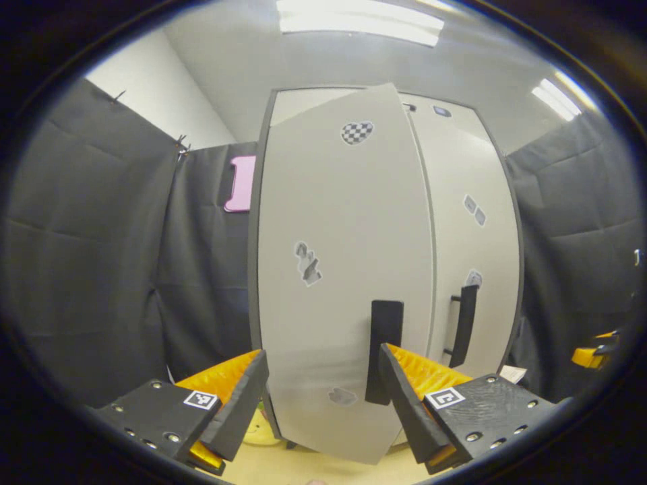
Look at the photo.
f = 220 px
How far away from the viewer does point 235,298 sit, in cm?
Looks like 87.5 cm.
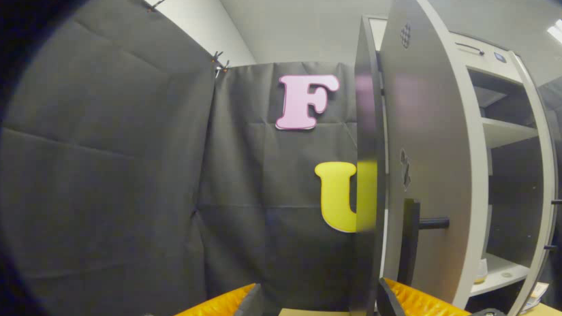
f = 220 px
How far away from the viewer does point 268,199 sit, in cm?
Looks like 95.7 cm.
